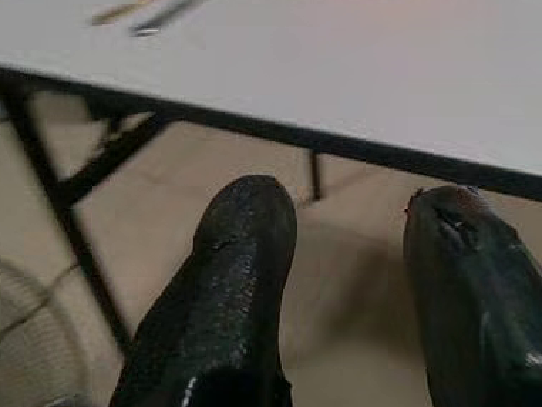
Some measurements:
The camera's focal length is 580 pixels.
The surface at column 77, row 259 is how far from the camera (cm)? 71.0 centimetres
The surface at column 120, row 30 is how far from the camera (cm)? 48.2 centimetres
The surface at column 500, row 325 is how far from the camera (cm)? 6.1 centimetres
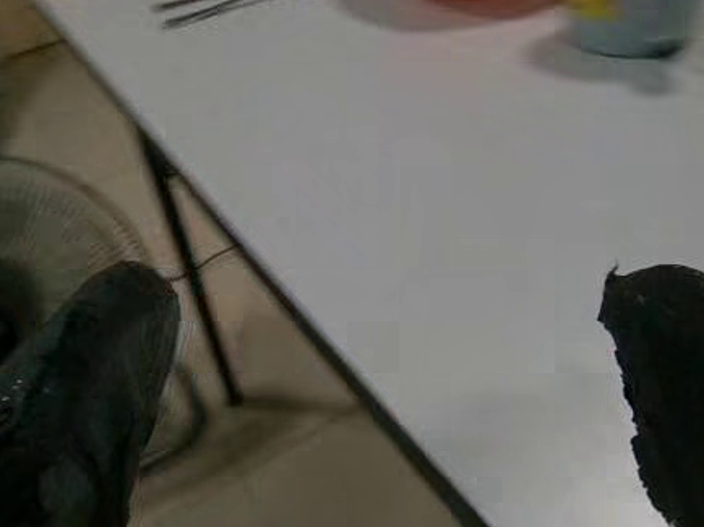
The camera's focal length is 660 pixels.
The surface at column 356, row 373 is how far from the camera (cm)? 23.4 centimetres
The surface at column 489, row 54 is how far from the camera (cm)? 42.7 centimetres
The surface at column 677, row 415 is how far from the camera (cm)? 8.2 centimetres
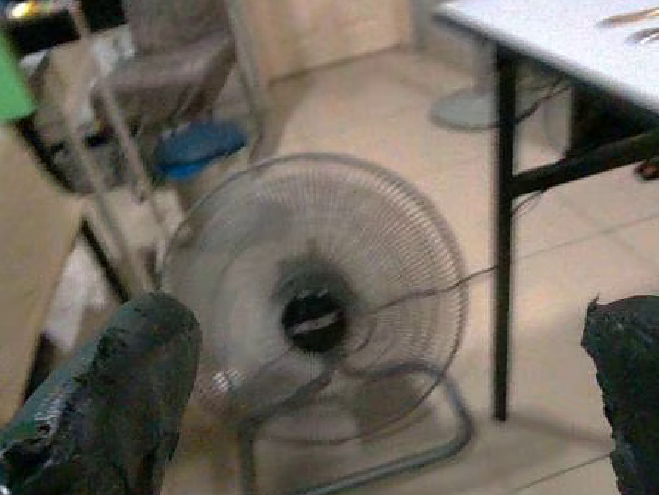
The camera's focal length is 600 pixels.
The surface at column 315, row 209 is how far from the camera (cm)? 81.9 centimetres
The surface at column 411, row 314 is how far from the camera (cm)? 86.3 centimetres
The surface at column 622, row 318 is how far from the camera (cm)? 8.6 centimetres
